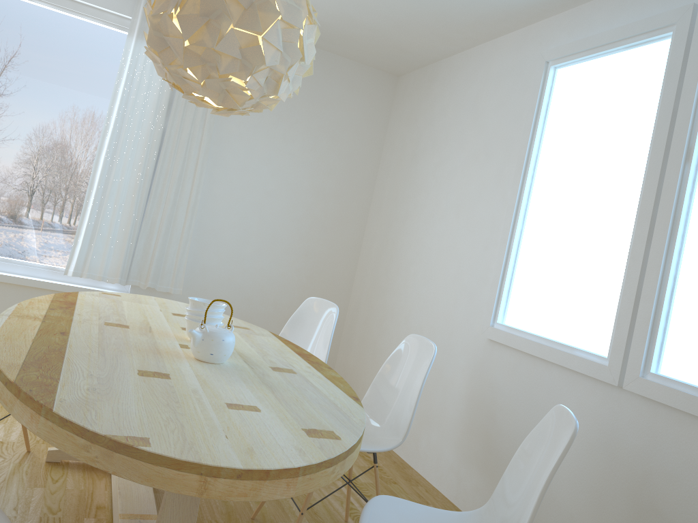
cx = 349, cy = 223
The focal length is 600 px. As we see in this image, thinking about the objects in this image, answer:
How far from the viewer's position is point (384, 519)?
5.69 feet

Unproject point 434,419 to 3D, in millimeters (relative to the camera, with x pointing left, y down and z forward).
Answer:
(-500, 1145, 3527)

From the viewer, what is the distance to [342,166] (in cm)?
490

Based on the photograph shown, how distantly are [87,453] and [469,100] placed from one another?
3.28 m

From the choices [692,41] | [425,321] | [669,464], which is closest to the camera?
[669,464]

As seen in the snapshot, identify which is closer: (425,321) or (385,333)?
(425,321)

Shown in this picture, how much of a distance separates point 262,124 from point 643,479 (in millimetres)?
3431

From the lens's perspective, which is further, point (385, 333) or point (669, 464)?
point (385, 333)

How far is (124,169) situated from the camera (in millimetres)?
4181

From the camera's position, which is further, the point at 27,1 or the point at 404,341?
the point at 27,1

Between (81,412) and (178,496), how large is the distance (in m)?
0.45

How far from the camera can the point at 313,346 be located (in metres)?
3.24

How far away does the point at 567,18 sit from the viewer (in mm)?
3222

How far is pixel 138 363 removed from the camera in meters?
1.81

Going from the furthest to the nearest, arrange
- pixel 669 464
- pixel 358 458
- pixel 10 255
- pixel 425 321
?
pixel 10 255
pixel 425 321
pixel 358 458
pixel 669 464

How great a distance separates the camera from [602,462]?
2414mm

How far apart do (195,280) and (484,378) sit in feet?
7.56

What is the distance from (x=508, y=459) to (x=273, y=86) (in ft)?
6.79

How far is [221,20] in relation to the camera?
195 cm

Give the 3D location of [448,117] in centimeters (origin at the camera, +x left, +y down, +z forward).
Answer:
(-68, -73, 415)

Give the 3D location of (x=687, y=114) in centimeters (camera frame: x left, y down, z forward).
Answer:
(-132, -43, 235)

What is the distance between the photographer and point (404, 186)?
14.9ft

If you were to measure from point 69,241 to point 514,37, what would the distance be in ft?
10.7
